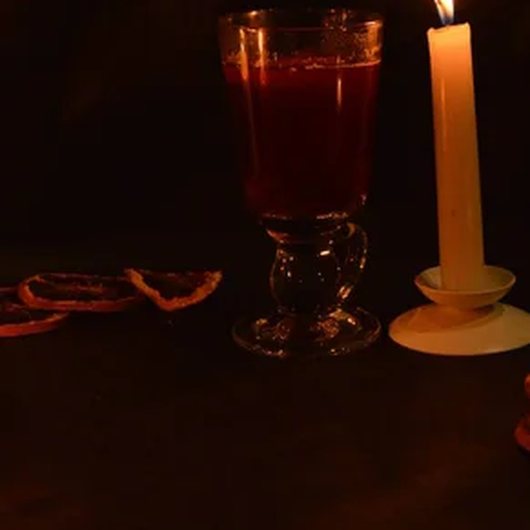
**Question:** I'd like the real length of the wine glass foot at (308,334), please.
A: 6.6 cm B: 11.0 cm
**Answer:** A

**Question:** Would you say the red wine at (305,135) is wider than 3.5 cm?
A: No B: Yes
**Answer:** B

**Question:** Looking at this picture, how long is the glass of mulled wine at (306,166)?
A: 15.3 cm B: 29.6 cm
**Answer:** A

